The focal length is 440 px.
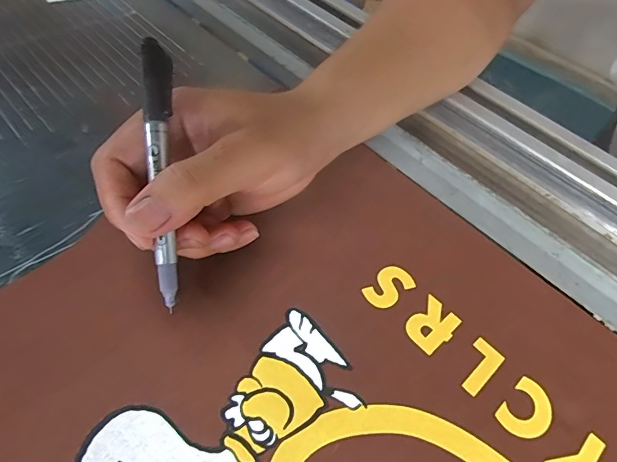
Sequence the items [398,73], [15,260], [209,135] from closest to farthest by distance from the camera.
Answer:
[209,135] → [15,260] → [398,73]

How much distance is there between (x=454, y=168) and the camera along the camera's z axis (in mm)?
346

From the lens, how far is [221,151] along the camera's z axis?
0.642 feet

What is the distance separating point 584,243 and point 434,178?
12.0cm

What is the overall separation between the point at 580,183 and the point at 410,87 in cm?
13.8

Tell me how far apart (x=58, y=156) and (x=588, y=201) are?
374 mm

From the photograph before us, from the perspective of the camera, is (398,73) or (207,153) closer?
(207,153)

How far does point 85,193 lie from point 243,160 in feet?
0.47

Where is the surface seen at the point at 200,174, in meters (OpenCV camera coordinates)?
(-0.047, -0.024, 0.190)

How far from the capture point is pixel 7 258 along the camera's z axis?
0.25 metres

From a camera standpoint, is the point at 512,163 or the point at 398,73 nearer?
the point at 398,73

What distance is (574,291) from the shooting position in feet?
1.05

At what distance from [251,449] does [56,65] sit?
1.146 feet

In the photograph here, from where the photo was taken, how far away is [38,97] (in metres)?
0.34

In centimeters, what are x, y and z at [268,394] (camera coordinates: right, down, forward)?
(-2.0, 8.2, 21.8)

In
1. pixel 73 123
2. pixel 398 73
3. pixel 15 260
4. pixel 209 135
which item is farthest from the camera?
pixel 73 123

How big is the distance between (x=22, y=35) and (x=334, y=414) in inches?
16.50

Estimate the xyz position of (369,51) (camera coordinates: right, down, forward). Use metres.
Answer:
(0.040, -0.118, 0.287)

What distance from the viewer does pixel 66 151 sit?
30.7 centimetres

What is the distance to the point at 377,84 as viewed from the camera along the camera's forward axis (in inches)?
11.18

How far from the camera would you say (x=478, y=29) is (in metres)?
0.32

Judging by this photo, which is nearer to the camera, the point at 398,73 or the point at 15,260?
the point at 15,260

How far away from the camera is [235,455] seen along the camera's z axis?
0.20m
